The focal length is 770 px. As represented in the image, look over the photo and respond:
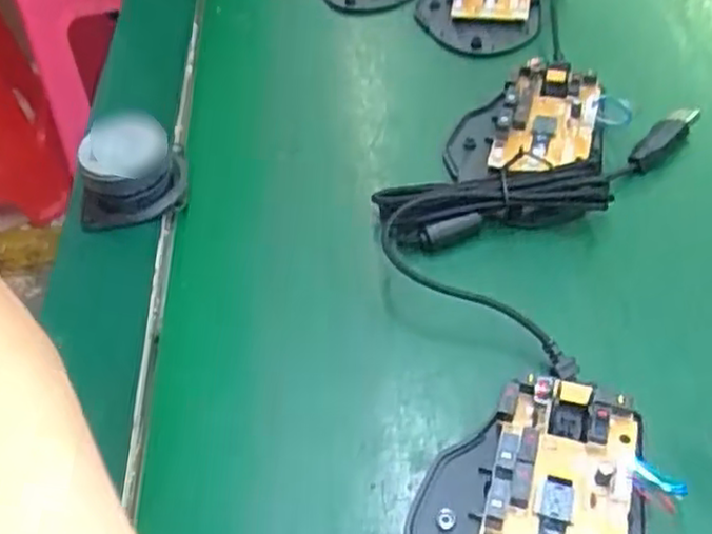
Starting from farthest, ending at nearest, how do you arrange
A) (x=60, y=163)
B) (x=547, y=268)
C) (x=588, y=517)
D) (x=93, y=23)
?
(x=60, y=163)
(x=93, y=23)
(x=547, y=268)
(x=588, y=517)

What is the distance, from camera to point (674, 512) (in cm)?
26.1

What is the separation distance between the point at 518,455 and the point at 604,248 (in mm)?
118

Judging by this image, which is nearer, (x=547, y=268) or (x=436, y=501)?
(x=436, y=501)

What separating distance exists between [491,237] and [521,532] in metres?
0.132

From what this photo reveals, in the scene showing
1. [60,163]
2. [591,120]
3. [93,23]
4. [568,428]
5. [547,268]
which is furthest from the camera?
[60,163]

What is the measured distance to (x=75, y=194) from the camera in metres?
0.353

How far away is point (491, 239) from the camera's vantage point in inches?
13.39

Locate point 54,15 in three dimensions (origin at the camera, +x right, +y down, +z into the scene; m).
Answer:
(-0.428, -0.357, 1.061)

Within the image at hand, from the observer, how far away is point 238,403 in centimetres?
82.0

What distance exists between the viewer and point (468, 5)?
441 millimetres

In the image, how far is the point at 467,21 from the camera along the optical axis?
438mm

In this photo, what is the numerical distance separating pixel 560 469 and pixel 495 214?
11.7 centimetres

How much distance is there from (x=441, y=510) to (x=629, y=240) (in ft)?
0.495

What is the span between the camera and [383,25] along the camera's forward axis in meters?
0.460

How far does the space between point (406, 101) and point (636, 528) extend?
0.232 metres

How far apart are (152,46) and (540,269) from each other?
0.685 m

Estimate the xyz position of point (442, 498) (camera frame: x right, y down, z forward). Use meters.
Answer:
(0.029, 0.078, 0.265)

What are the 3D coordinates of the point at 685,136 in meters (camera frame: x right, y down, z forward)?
(0.154, -0.061, 0.363)

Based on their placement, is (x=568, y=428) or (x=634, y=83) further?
(x=634, y=83)

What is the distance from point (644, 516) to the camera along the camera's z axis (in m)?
0.257

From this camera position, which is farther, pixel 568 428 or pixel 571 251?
pixel 571 251

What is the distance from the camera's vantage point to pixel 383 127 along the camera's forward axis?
38.9cm
